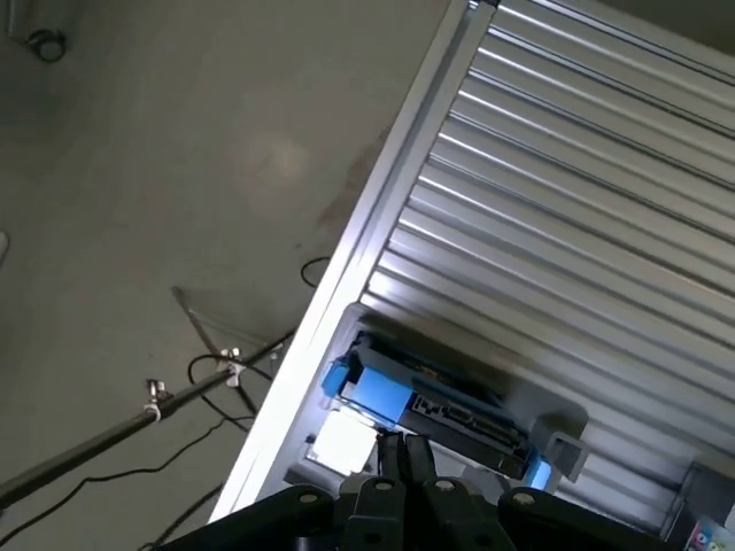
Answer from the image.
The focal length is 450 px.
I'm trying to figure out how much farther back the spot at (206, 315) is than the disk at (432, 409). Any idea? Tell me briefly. 1.03 metres behind.
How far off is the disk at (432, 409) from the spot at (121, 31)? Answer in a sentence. I get 1.52 metres.
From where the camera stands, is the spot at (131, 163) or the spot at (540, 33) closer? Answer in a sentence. It looks like the spot at (540, 33) is nearer.
